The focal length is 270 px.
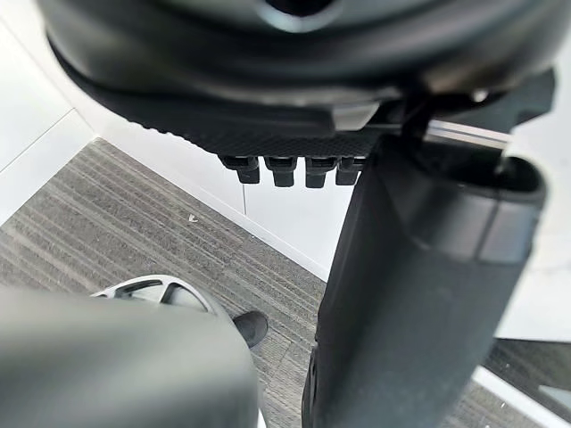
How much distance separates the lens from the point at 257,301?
1.905 feet

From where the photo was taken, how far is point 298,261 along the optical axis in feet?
1.983

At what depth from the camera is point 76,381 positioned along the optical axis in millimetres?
79

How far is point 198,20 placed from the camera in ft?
0.133

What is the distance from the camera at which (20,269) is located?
54.1cm

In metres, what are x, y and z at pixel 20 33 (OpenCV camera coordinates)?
(-0.405, -0.285, 0.370)

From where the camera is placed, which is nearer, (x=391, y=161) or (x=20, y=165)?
(x=391, y=161)

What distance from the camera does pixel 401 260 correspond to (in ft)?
0.136

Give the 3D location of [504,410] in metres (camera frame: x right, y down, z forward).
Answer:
(0.476, 0.421, 0.597)

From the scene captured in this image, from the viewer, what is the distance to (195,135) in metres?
0.065

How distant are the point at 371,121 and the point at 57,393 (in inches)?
4.23

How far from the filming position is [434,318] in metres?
0.041

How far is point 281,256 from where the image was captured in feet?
2.028

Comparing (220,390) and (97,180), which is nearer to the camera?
(220,390)

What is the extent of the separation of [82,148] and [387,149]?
31.50 inches

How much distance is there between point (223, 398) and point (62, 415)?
0.092 meters

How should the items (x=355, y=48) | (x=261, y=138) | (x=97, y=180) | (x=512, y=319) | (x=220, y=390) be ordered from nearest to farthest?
(x=355, y=48) < (x=261, y=138) < (x=220, y=390) < (x=512, y=319) < (x=97, y=180)

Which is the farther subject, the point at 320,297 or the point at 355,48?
the point at 320,297

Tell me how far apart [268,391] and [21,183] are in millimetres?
672

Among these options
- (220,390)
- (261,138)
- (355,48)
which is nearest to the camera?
(355,48)

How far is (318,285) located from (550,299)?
1.417 feet

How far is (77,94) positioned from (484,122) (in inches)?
25.50

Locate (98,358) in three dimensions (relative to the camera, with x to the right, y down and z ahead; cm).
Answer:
(-6.9, 4.5, 9.1)
